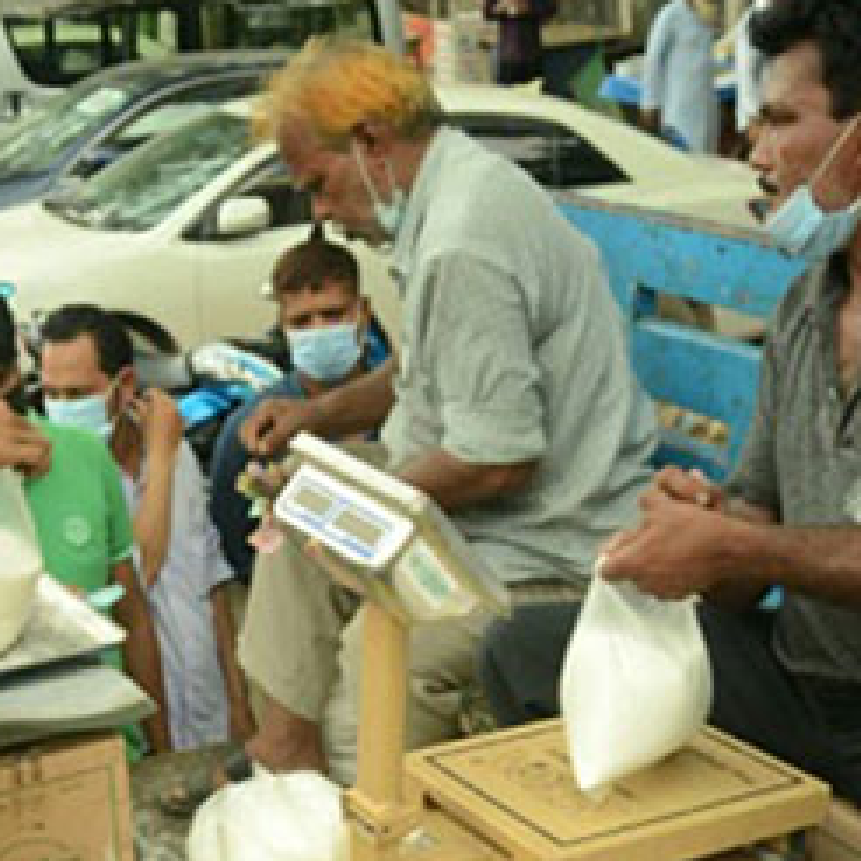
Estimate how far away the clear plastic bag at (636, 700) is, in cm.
268.6
